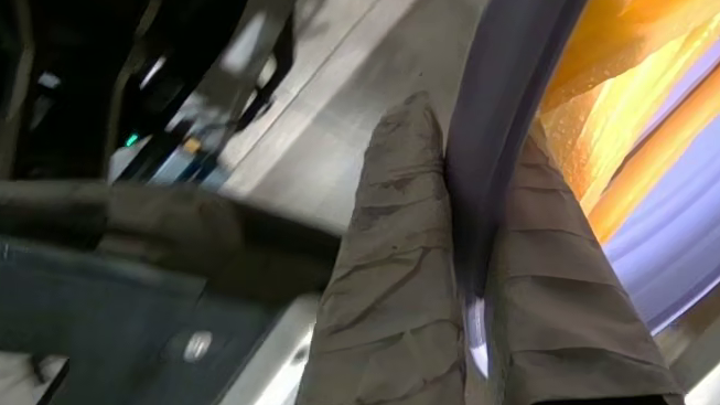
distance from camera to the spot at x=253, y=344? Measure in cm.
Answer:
35.3 cm
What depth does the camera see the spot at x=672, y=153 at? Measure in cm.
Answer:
18.0 cm
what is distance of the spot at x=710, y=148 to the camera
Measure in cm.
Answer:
20.7 cm
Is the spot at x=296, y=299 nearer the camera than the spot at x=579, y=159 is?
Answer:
no
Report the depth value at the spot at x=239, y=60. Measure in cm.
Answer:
93.8 cm
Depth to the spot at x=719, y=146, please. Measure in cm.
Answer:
20.7 cm
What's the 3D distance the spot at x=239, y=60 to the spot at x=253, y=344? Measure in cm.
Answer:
64.7 cm
